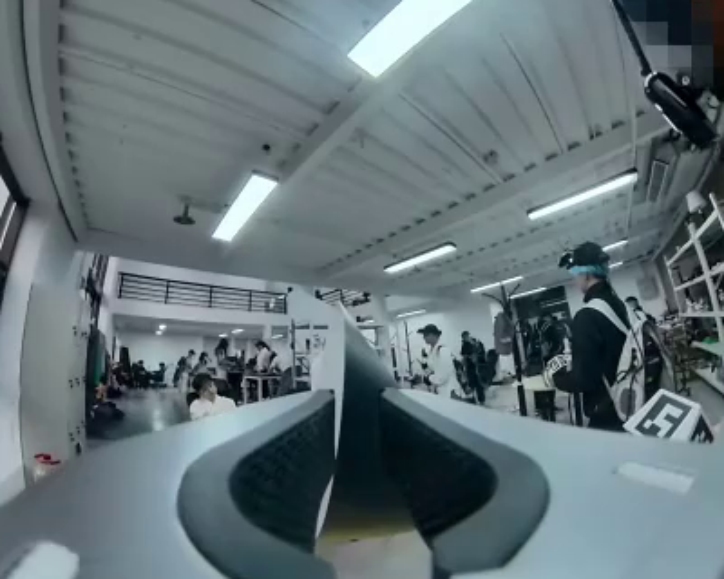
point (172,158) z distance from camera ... 1.8 m
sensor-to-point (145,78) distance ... 1.1 m
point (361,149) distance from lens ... 2.1 m
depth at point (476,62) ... 1.4 m
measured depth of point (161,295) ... 3.2 m
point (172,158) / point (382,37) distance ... 1.8 m
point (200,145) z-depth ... 1.7 m
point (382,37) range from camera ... 0.9 m
